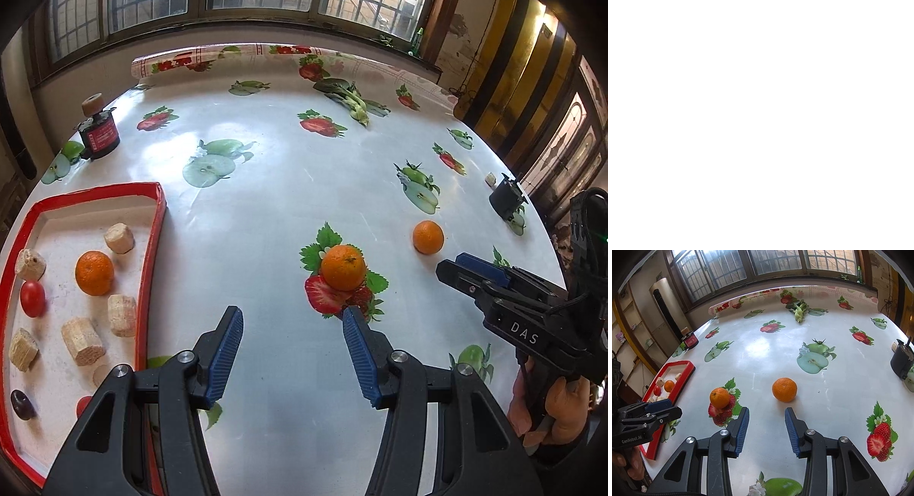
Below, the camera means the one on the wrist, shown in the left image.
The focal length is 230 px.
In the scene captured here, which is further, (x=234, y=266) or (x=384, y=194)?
(x=384, y=194)

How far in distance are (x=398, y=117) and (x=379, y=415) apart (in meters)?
0.528

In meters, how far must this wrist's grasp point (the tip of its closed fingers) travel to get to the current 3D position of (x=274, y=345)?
0.044

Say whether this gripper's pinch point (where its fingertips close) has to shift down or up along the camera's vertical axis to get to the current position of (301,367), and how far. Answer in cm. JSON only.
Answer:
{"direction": "down", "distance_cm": 4.7}

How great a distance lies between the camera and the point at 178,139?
268 mm

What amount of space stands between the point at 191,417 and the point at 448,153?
21.37 inches

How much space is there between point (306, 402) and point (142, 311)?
128mm

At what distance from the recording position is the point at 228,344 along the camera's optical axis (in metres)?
0.089

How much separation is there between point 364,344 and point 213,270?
0.441 feet

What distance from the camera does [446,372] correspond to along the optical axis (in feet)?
0.217

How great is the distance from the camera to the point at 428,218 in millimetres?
254

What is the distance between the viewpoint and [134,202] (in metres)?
0.192

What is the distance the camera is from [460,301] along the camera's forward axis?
0.649 feet

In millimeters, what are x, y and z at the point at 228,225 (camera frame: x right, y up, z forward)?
(-58, 23, 205)

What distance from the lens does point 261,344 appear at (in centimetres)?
15.6

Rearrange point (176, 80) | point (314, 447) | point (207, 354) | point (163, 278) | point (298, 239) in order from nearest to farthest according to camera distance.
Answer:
point (207, 354)
point (314, 447)
point (163, 278)
point (298, 239)
point (176, 80)

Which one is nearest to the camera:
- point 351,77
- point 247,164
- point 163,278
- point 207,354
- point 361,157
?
point 207,354

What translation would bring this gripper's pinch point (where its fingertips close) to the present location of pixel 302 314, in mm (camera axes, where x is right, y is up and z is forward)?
(8, -13, 42)

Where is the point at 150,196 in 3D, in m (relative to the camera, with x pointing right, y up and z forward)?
(-0.137, 0.052, 0.191)

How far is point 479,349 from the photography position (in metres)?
0.171

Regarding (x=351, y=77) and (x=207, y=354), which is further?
(x=351, y=77)

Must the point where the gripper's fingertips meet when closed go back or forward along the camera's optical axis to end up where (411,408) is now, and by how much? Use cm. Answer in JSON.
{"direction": "back", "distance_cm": 8.1}

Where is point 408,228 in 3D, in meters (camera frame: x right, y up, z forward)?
(0.131, 0.025, 0.238)

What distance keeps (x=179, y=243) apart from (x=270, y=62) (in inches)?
18.88

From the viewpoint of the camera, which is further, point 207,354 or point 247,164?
point 247,164

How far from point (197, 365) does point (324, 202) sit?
198mm

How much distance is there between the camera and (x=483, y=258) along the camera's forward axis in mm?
236
